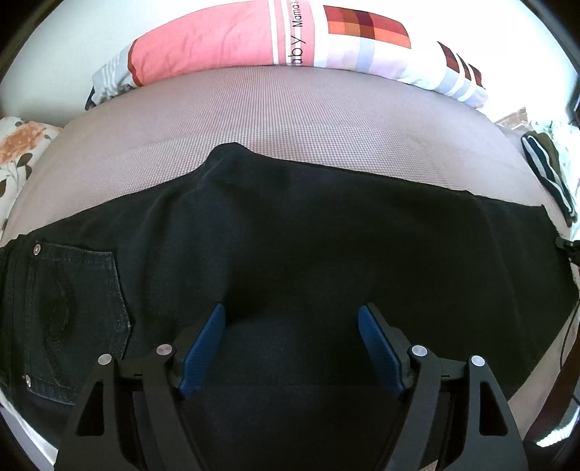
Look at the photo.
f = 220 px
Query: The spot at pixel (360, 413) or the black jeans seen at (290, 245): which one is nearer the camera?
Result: It's the spot at pixel (360, 413).
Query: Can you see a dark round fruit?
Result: no
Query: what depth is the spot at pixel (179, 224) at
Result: Somewhere near 13.1cm.
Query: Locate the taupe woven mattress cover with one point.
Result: (290, 111)
